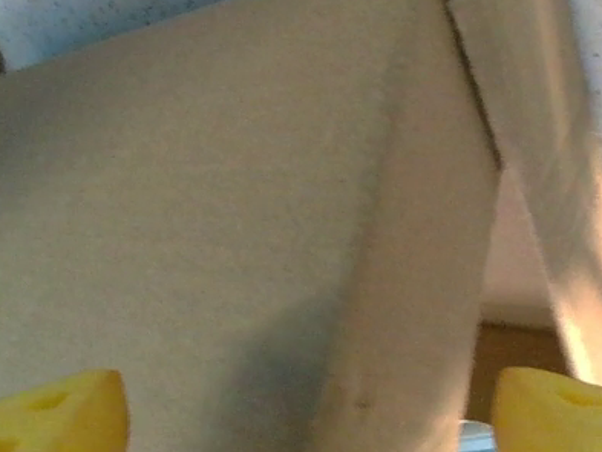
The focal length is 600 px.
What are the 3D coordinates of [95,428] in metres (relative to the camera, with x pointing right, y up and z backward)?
(-0.028, -0.028, -0.084)

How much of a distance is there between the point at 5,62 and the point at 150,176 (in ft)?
0.825

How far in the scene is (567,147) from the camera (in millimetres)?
169

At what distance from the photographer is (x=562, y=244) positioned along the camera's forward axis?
0.169m

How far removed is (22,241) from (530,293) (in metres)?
0.194

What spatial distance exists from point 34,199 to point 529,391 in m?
0.166

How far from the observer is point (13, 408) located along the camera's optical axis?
0.079m

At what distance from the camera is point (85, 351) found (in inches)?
5.80

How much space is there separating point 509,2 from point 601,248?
0.097 meters

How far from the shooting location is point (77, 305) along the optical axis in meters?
0.157

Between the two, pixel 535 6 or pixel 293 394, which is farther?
pixel 535 6

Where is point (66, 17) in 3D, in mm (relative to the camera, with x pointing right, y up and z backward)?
(-117, 104, -291)

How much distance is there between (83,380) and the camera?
0.087 metres

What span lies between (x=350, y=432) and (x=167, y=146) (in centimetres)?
8.7

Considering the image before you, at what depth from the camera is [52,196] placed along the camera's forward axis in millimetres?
189

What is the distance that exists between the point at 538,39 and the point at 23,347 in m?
0.160

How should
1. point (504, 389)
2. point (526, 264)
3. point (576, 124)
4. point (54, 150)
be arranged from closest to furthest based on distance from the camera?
point (504, 389) < point (576, 124) < point (54, 150) < point (526, 264)

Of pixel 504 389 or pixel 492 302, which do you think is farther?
pixel 492 302

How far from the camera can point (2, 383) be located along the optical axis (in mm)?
165

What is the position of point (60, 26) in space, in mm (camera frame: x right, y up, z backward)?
(-123, 102, -299)

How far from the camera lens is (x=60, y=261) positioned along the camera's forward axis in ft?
0.560

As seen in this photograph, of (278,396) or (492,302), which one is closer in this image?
(278,396)

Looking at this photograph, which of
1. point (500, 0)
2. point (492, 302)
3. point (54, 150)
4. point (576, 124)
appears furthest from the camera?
point (492, 302)
